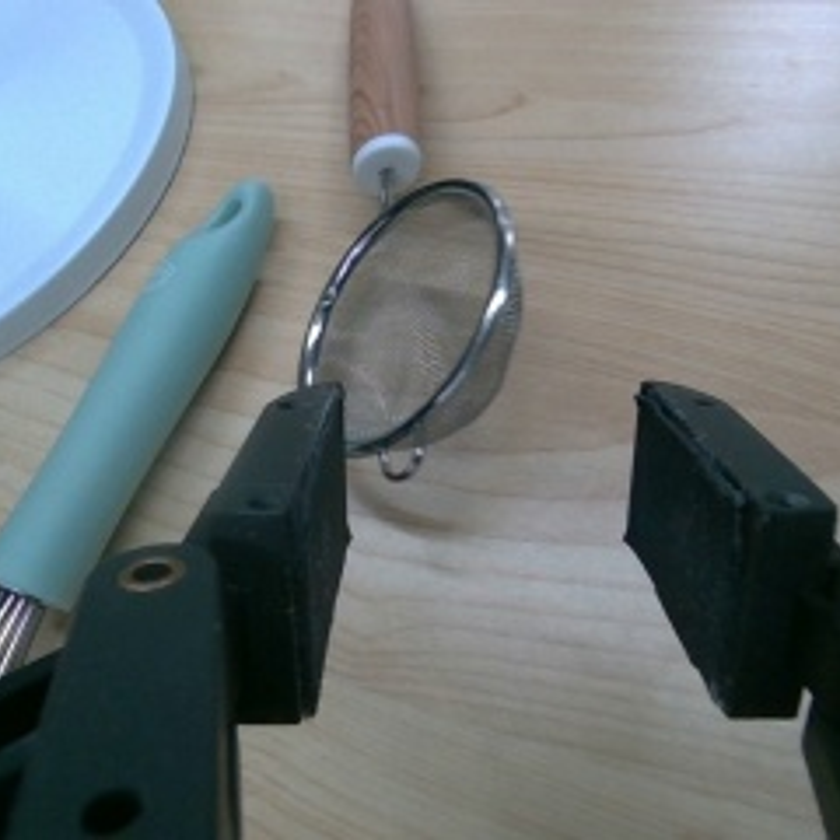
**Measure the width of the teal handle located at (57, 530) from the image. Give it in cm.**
2.3 centimetres

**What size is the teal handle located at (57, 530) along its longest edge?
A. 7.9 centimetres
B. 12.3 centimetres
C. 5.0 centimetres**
B

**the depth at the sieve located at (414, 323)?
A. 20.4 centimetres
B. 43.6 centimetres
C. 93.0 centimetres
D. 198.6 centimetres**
A

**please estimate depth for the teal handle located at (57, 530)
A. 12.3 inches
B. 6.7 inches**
B

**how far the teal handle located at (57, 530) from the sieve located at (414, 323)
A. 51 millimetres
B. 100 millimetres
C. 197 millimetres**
B

